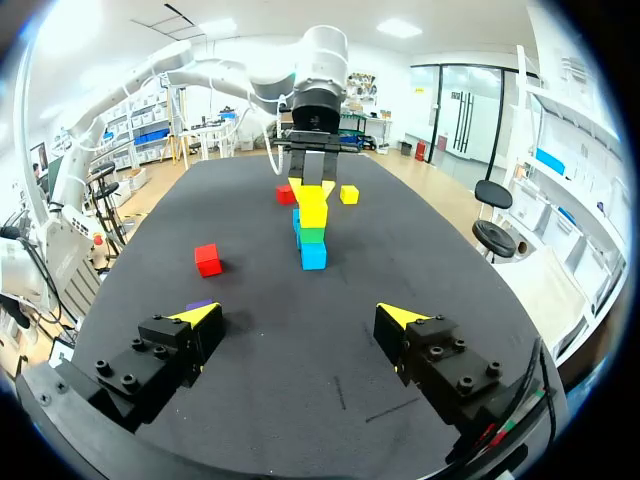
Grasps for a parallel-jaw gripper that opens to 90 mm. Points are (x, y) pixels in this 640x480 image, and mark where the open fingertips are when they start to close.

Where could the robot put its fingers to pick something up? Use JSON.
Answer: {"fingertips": [[192, 269], [228, 261]]}

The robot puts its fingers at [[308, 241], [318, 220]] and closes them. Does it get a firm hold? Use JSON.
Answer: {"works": false, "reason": "finger_hits_object"}

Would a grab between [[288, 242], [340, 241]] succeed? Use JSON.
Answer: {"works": false, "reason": "misses"}

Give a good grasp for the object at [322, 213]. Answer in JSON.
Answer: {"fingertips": [[291, 218], [331, 218]]}

